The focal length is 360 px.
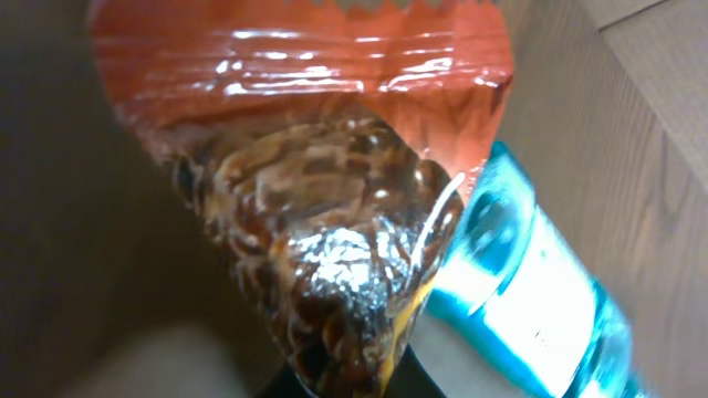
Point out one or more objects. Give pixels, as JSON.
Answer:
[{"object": "teal bottle", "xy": [520, 299]}, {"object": "packet", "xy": [322, 199]}]

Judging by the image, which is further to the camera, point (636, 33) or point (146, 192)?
point (636, 33)

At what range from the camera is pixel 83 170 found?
0.340 ft

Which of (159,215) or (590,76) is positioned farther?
(590,76)

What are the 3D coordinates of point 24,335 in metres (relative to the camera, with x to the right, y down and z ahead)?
(-0.085, 0.036, 0.093)

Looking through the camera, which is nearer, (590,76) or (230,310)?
(230,310)

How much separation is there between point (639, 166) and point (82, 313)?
14.49 inches

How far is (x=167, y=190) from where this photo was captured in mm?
116

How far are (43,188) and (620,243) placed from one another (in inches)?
12.57

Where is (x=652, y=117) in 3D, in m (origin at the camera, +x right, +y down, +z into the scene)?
(0.267, -0.071, 0.314)

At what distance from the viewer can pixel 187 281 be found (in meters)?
0.114

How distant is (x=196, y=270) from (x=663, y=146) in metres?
0.390

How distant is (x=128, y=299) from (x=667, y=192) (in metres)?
0.394

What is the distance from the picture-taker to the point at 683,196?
0.318 meters

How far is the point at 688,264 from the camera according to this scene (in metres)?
0.300

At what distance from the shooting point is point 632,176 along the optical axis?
0.280 metres

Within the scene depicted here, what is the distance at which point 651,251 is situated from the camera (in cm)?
27.4

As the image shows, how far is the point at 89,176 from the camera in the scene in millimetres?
104
